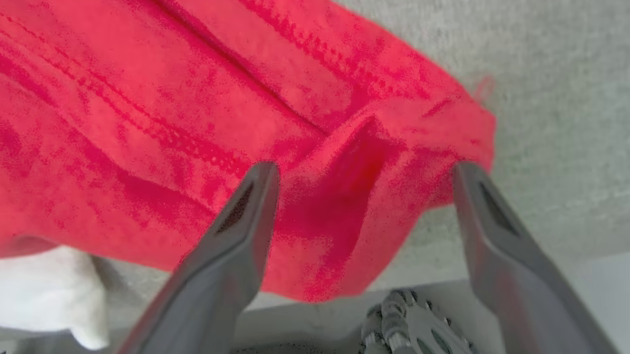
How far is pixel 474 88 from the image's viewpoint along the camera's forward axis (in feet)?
0.393

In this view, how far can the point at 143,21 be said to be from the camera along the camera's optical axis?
12.5 cm

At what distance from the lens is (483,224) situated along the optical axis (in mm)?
86

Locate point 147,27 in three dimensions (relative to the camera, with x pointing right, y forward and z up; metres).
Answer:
(-0.046, 0.125, 0.042)

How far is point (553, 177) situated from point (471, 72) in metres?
0.040

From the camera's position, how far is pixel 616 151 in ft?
0.386

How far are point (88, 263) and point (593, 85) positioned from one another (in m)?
0.177

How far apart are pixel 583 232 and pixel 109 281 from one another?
16.5cm

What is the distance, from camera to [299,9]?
11.8cm

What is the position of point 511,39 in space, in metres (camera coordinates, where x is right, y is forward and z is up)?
(0.053, 0.113, 0.038)

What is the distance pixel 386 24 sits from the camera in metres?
0.118

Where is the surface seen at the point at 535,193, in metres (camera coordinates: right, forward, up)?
(0.066, 0.127, -0.005)

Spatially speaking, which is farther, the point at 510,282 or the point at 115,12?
the point at 115,12

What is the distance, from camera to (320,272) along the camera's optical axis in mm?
138

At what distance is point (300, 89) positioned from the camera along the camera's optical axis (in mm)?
122

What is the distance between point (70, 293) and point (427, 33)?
15.0 cm

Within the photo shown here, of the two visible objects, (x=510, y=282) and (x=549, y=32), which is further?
(x=549, y=32)

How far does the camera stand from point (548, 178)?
124 mm

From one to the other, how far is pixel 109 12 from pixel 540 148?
0.130 m
